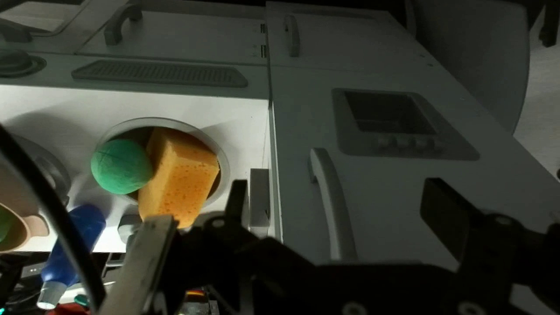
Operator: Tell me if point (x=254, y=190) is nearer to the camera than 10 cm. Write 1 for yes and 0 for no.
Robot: 0
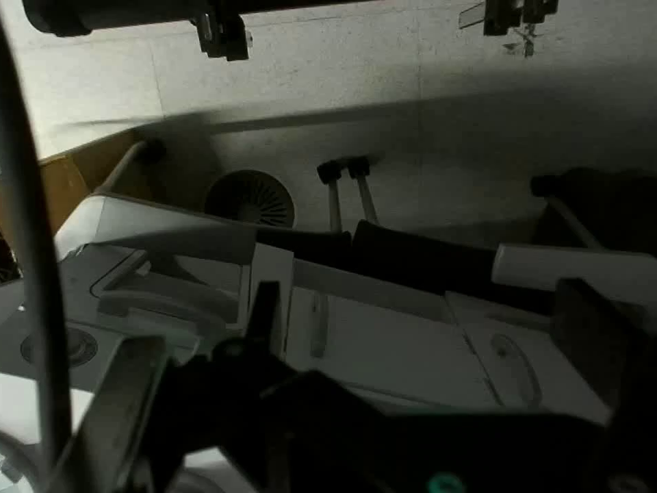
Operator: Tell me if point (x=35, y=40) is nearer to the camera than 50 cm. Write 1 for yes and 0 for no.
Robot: 0
